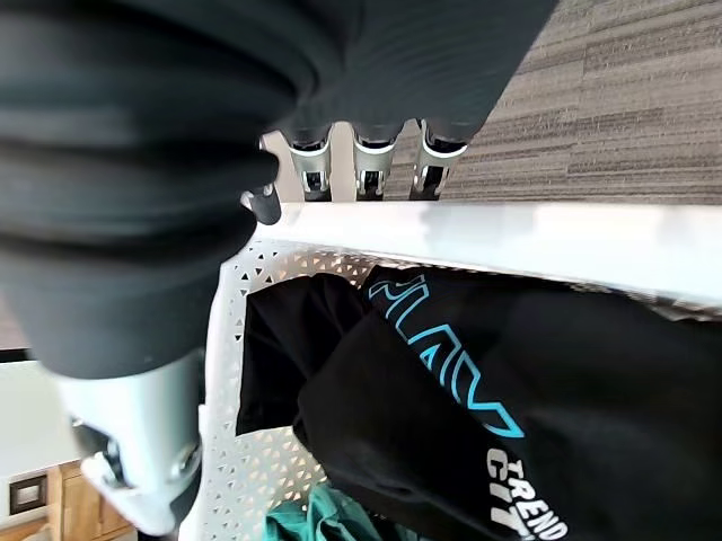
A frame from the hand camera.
depth from camera for the spot at column 122, row 441
(in centimeters)
Answer:
7.3
Find the depth of the spot at column 44, row 18. (in centimeters)
Answer:
3.7
which one is more distant the spot at column 360, row 517 or the spot at column 617, row 74
Answer:
spot at column 617, row 74
For this image, determine the depth of the spot at column 128, row 443. (in centimeters)
Answer:
7.3
For the spot at column 716, row 285 and the spot at column 414, row 304, which is farther from the camera?
Answer:
spot at column 414, row 304
